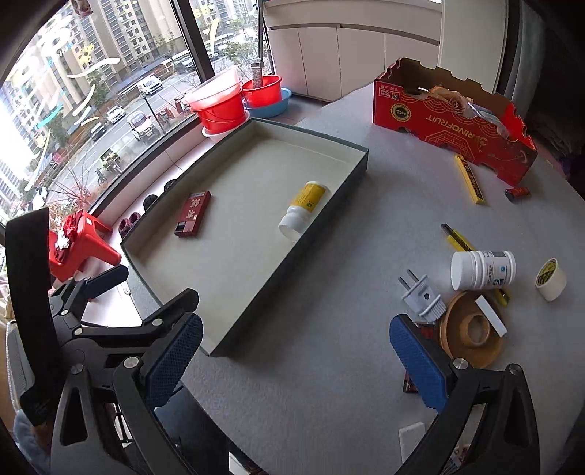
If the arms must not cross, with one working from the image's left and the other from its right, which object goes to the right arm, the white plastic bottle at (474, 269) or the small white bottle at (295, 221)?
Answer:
the white plastic bottle
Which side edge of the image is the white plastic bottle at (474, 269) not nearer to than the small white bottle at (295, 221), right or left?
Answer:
left
